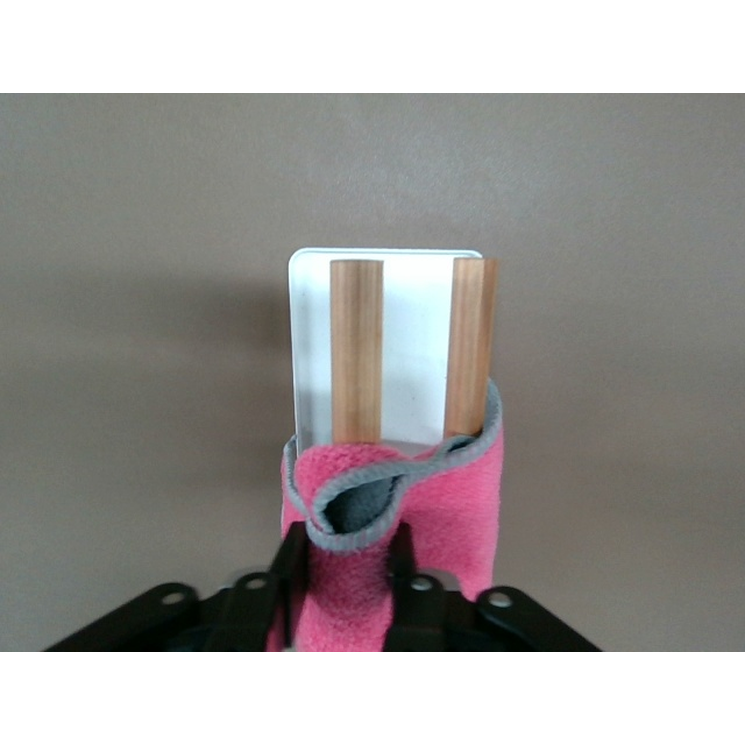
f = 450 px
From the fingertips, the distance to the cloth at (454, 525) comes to 4.0cm.
